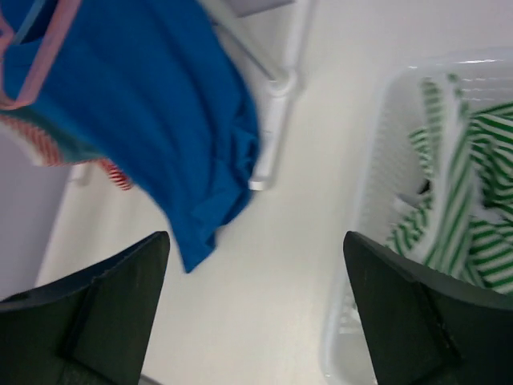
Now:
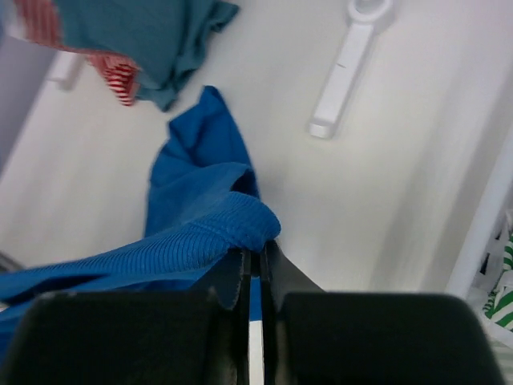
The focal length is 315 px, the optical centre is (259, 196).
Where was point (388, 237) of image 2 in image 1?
[322, 259]
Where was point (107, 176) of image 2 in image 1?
[118, 248]
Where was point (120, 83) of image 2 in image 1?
[118, 174]
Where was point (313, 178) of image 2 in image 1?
[262, 222]
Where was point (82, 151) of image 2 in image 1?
[99, 231]
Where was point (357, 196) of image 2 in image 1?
[296, 230]
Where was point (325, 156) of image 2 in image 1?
[269, 203]
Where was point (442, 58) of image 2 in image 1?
[341, 110]
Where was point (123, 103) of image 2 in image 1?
[123, 188]
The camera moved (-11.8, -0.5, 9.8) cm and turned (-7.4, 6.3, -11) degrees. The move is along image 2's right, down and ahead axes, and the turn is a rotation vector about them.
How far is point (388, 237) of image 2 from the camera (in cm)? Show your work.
In image 1: (322, 259)
Lens distortion: small
With the camera's turn undone = (322, 259) rotated by (7.4, -6.3, 11) degrees = (277, 224)
Parallax in x = 277 - 388 = -111 px
Pixels from centre = 277 - 259 = 18 px
Depth = (focal length · move right - pixels from centre · move ahead) / parallax = (315 · (-11.8) - 18 · 9.8) / (-111) = (-3717 - 176.4) / (-111) = -3893.4 / (-111) = 35.1 cm
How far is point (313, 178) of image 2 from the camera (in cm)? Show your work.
In image 1: (262, 222)
Lens distortion: small
With the camera's turn undone = (262, 222) rotated by (7.4, -6.3, 11) degrees = (226, 178)
Parallax in x = 226 - 313 = -87 px
Pixels from centre = 226 - 259 = -33 px
Depth = (focal length · move right - pixels from centre · move ahead) / parallax = (315 · (-11.8) - (-33) · 9.8) / (-87) = (-3717 - (-323.4)) / (-87) = -3393.6 / (-87) = 39.0 cm
